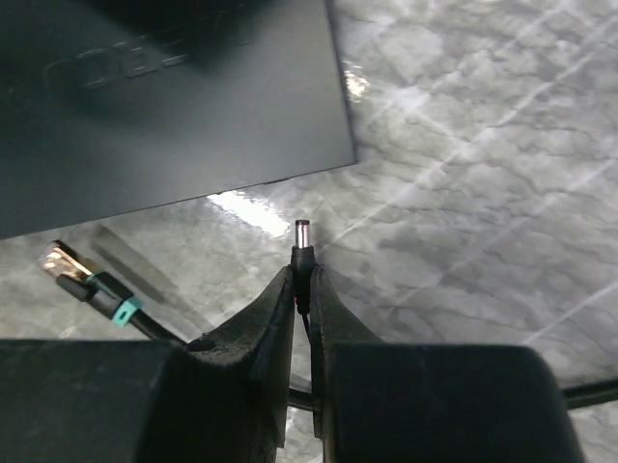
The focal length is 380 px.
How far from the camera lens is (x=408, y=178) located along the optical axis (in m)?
0.14

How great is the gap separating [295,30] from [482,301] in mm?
122

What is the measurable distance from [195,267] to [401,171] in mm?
94

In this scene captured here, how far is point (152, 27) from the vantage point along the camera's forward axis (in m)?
0.13

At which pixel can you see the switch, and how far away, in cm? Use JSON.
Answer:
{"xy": [174, 116], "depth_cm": 13.5}

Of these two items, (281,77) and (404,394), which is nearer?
(404,394)

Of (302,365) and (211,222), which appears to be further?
(211,222)

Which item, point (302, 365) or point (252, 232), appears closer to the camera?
point (302, 365)

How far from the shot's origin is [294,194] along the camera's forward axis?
149mm

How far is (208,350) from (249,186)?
8.9cm

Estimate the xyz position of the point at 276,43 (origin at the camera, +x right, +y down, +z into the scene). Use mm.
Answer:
(-14, -65, 132)

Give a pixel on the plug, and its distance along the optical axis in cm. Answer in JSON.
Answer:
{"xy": [302, 241], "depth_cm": 14.1}

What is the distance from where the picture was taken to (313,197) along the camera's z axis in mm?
148

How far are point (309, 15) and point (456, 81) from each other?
5.7cm

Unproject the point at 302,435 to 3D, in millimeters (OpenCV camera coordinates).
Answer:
(-2, 37, 68)

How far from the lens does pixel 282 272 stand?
5.33 inches

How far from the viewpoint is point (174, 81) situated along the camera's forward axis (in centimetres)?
13.2

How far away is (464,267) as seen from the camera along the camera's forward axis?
0.14m

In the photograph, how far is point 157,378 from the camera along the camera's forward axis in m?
0.03
